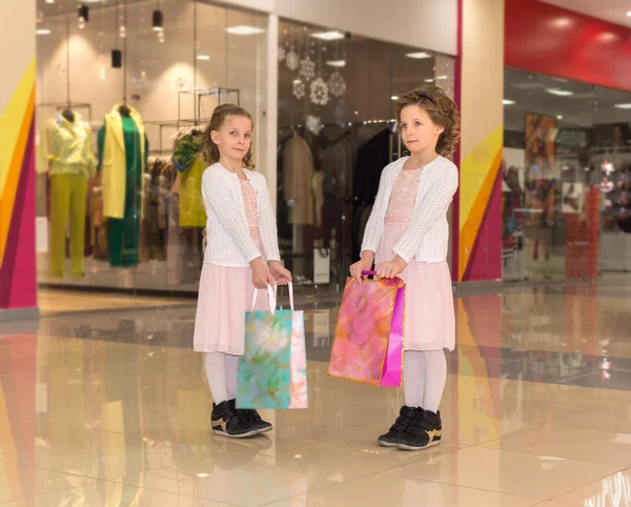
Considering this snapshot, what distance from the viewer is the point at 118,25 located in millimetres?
9727

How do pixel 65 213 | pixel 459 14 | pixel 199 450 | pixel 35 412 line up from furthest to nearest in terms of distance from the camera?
pixel 459 14, pixel 65 213, pixel 35 412, pixel 199 450

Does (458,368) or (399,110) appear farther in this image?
(458,368)

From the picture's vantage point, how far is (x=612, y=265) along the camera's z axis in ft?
54.6

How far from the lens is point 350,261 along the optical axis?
37.6 feet

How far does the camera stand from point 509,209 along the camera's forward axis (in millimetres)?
13828

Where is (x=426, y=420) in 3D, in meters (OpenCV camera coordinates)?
(0.38, 0.57, 3.44)

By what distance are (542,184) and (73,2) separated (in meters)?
7.84

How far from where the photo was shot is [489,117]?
13023mm

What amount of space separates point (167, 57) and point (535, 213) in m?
6.63

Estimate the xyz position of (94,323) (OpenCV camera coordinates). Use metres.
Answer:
(-1.78, 0.56, 8.06)

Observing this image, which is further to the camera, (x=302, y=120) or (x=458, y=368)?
(x=302, y=120)

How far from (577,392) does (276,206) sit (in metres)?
6.18

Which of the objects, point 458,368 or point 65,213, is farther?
point 65,213

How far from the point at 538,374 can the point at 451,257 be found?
7.44 metres

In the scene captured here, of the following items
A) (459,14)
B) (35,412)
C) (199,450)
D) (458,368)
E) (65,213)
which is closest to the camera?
(199,450)

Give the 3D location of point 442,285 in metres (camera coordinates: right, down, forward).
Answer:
(0.44, 0.11, 3.47)

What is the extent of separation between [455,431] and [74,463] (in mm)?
1391

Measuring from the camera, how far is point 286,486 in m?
2.88

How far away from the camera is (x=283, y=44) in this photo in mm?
10367

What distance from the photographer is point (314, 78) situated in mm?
10914

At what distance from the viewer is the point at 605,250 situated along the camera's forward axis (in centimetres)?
1652

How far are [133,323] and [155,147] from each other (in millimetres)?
2591
